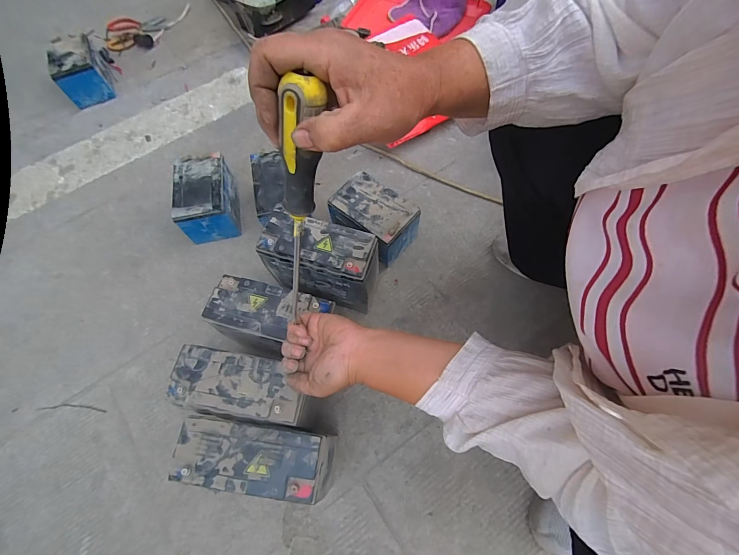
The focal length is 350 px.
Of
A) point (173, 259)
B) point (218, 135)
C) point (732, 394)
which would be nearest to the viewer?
point (732, 394)

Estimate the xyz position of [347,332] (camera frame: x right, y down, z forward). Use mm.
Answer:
(-23, 59, 375)

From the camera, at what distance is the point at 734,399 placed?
0.148 m

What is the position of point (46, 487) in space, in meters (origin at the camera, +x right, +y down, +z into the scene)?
(-0.532, 0.345, 0.579)

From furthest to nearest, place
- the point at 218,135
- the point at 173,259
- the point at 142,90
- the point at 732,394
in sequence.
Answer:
the point at 142,90, the point at 218,135, the point at 173,259, the point at 732,394

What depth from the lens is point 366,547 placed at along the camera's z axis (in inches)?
20.46

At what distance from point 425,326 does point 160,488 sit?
51.9 cm

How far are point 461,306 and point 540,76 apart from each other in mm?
456

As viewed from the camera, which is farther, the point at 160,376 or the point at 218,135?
the point at 218,135

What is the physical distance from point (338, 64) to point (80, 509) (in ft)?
2.484

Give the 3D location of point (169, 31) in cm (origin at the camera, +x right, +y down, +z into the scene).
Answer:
(-64.3, -78.9, 112.9)

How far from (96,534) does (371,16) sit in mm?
1353

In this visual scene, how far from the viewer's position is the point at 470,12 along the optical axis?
100.5 centimetres

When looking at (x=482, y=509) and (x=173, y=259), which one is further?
(x=173, y=259)

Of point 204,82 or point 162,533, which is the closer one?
point 162,533

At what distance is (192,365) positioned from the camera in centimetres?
47.6

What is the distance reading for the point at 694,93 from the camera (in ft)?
0.617

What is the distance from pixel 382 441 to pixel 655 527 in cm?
46.3

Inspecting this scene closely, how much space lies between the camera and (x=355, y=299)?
0.614 meters

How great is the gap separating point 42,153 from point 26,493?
0.830 metres

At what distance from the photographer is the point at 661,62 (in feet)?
0.684

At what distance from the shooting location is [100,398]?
63.7 cm

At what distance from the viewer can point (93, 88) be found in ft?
3.147
